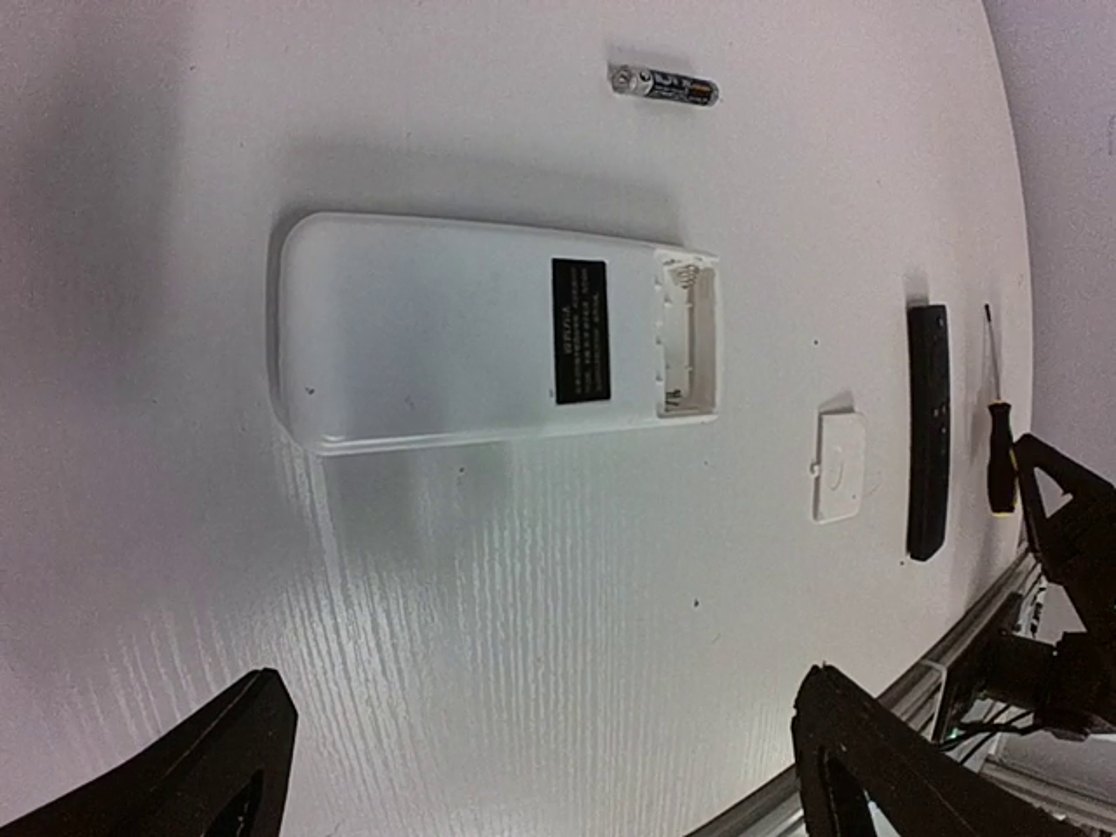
<question>So how far away from us is the black sticker at (x=583, y=379) in this picture? Tell me briefly.</question>
<answer>From where the picture was taken, the black sticker at (x=583, y=379) is about 153mm away.</answer>
<question>So how far away from us is the battery at (x=630, y=79) in this picture? Tell me briefly.</question>
<answer>From where the picture was taken, the battery at (x=630, y=79) is about 168mm away.</answer>
<question>So how far away from us is the screwdriver at (x=1001, y=462) in this picture? Tell me briefly.</question>
<answer>From where the picture was taken, the screwdriver at (x=1001, y=462) is about 340mm away.</answer>
<question>how long is the black sticker at (x=583, y=379) actually, not in the image
Tell me briefly.</question>
<answer>Judging from the image, the black sticker at (x=583, y=379) is about 37mm long.</answer>
